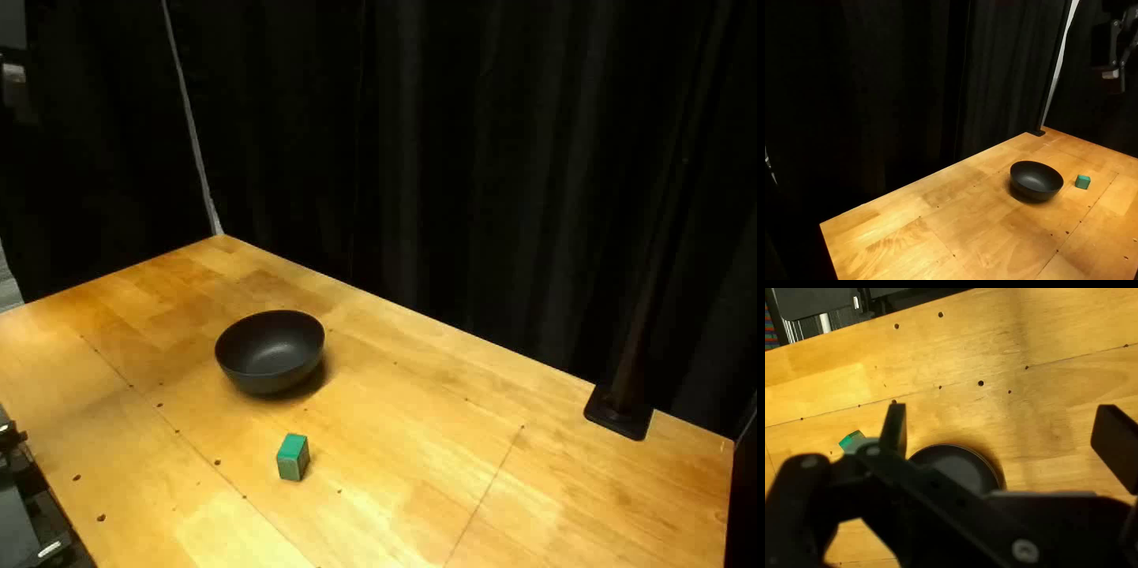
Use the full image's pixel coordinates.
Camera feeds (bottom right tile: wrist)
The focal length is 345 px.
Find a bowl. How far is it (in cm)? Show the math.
Pixel: (987, 467)
Edges: (925, 447), (1001, 484)
Size in the image = √((1001 - 925)² + (484 - 447)²) = 85 px
True size ≈ 14.3 cm
Distance from the camera = focal length · true size / size in the image = 345 · 14.3 / 85 = 58.0 cm
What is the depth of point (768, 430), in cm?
71.1
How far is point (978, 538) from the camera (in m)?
0.071
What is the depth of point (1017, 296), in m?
0.549
